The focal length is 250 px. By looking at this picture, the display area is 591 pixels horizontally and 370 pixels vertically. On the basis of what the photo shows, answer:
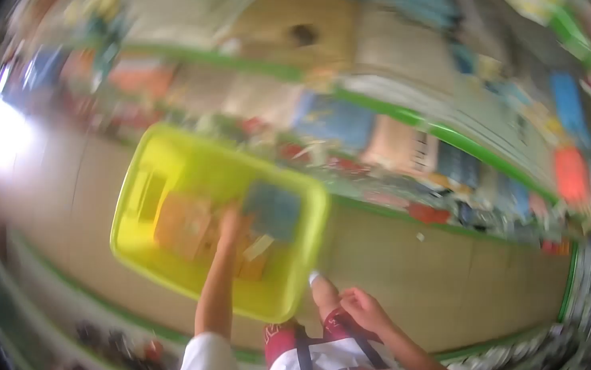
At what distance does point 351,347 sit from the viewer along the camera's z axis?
521 mm

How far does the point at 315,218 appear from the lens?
2.080ft

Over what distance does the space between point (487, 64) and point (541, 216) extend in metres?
1.033

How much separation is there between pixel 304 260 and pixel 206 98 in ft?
1.679

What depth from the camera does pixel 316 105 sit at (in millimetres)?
549

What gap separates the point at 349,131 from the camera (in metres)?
0.570

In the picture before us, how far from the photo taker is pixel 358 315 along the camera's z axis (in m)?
0.456

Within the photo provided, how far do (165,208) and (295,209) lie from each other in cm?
46.6

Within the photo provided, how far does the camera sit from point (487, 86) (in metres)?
0.410

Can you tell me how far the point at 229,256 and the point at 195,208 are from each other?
1.262 feet

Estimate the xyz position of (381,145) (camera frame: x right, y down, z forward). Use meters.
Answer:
(0.214, -0.100, 0.580)

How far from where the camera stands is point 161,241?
732mm

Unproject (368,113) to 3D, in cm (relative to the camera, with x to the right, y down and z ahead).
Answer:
(17.2, -17.3, 55.4)

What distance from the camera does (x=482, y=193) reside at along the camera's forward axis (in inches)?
25.49

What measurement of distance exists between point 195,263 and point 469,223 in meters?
1.249

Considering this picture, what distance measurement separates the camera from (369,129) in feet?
1.888

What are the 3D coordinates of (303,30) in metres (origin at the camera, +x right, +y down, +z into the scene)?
(0.004, -0.202, 0.275)
